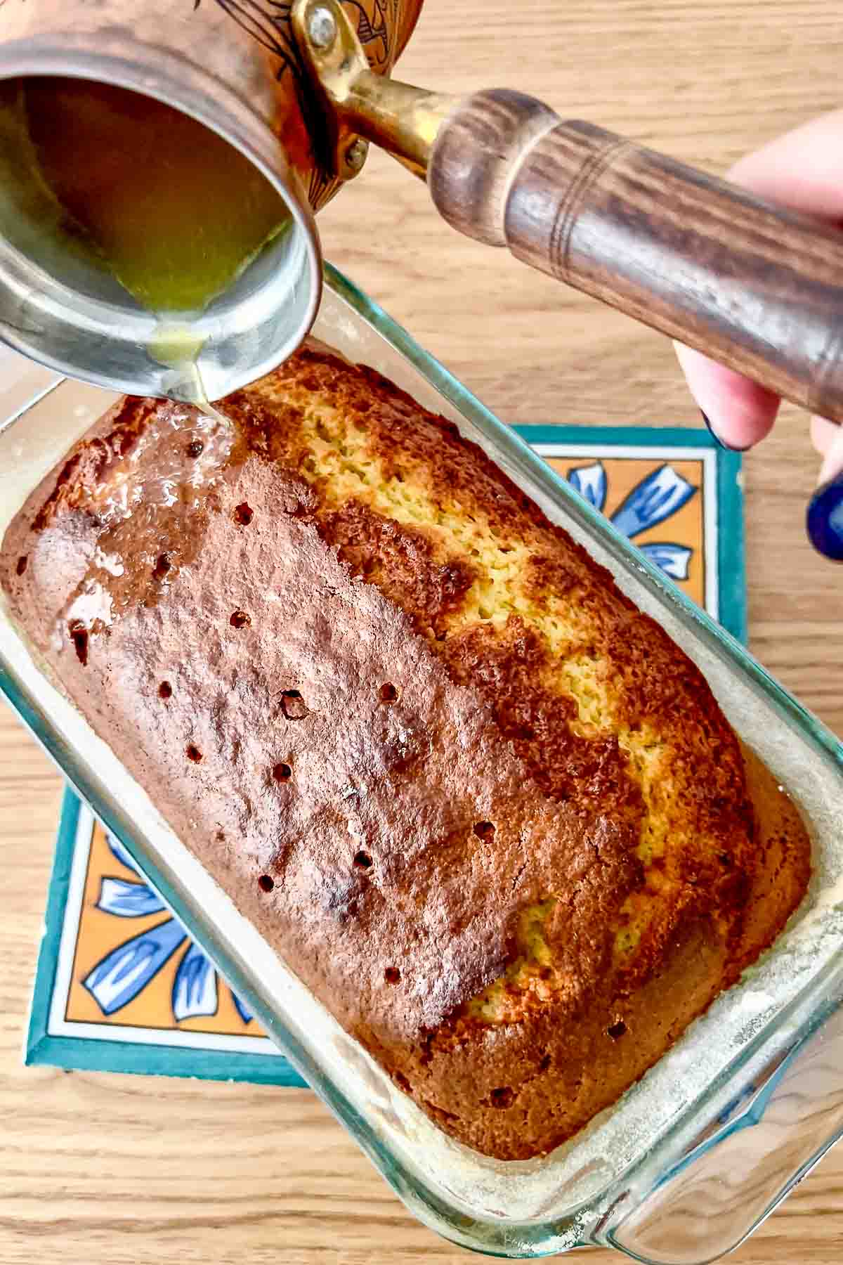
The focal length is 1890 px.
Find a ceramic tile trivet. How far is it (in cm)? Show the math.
Location: (137, 937)
Edge pixels: (25, 1059), (723, 452)
Apparent span = sqrt((723 - 25)^2 + (1059 - 452)^2) = 925 px
True span ≈ 26.0 cm
Distance = focal length * true span / apparent span = 1890 * 26.0 / 925 = 53.1 cm
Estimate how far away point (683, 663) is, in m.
0.465
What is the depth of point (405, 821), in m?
0.446
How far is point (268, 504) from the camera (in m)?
0.465
